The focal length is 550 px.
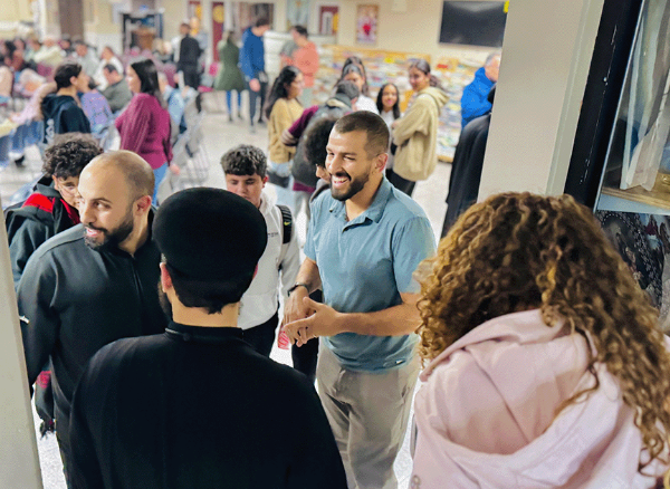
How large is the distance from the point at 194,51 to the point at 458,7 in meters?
5.12

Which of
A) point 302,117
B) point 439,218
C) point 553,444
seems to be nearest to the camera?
point 553,444

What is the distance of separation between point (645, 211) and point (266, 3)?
11.2m

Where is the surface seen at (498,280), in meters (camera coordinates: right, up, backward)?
(0.30, -0.07, -1.00)

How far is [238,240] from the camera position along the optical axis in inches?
39.8

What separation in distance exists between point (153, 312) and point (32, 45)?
11.7 m

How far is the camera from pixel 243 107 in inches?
484

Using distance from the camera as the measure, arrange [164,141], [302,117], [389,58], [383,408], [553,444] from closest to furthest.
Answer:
[553,444] < [383,408] < [302,117] < [164,141] < [389,58]

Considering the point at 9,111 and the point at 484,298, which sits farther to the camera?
the point at 9,111

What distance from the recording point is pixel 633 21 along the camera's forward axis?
1655 mm

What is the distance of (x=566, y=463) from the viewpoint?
0.88 metres

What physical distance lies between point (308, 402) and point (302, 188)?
3453mm

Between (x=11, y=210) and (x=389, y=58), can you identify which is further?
(x=389, y=58)

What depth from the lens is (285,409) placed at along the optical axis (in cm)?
100

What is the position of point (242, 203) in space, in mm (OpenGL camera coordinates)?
(-174, 77, -1038)

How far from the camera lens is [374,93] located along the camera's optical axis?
8.83 metres

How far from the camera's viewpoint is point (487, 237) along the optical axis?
1023 mm

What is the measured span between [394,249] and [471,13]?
6.80 metres

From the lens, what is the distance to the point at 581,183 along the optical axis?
5.96 ft

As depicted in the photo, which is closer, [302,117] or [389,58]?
[302,117]

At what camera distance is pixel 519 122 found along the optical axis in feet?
5.95

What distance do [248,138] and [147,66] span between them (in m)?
4.64

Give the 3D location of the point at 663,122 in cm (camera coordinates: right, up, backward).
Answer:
(100, 37, -167)
